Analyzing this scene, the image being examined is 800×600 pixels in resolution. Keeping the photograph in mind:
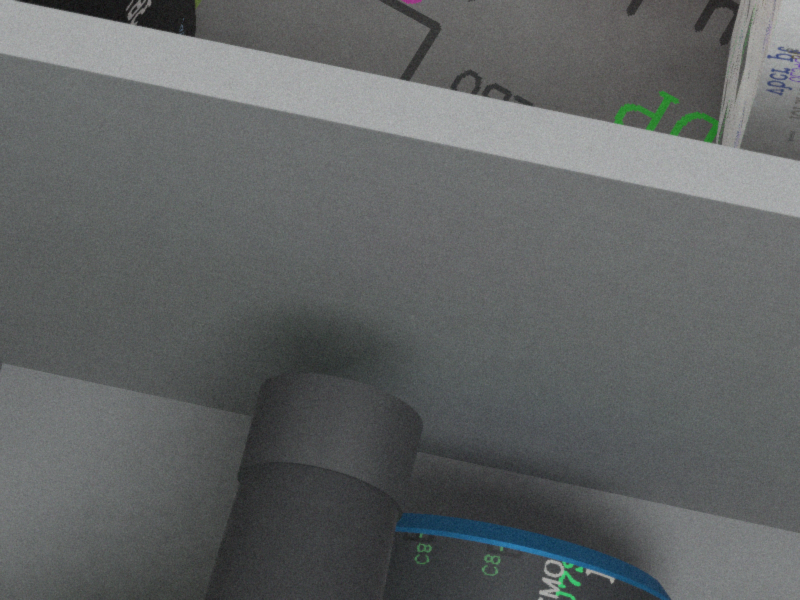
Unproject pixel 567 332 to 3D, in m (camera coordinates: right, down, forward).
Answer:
(0.031, 0.006, 0.557)

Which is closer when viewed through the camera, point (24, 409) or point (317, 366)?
point (317, 366)

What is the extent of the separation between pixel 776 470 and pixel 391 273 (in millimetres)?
117

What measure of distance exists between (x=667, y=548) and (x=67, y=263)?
161 millimetres

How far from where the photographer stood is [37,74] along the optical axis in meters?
0.481

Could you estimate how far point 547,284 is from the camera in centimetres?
53.0

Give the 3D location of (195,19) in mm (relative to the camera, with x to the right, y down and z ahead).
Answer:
(-47, -65, 703)

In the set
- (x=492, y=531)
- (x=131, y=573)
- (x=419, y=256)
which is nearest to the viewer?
(x=419, y=256)

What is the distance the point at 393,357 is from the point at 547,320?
0.058 m

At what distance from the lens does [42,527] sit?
67.5cm

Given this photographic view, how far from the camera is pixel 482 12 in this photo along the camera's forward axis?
0.710 metres

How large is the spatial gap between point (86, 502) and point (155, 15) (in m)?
0.110

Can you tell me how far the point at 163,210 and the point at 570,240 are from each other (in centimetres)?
7.9

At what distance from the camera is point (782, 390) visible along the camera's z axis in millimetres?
563

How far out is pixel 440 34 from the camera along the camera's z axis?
2.326ft

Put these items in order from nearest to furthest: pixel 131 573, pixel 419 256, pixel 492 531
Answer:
1. pixel 419 256
2. pixel 492 531
3. pixel 131 573

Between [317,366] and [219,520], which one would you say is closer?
[317,366]

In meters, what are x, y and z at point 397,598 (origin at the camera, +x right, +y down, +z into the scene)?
(0.000, 0.059, 0.600)

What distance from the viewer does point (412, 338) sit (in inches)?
23.06

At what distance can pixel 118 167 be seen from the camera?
520 millimetres

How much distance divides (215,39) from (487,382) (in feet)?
0.469

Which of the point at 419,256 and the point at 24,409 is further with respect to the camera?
the point at 24,409

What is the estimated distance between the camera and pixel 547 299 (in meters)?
0.539
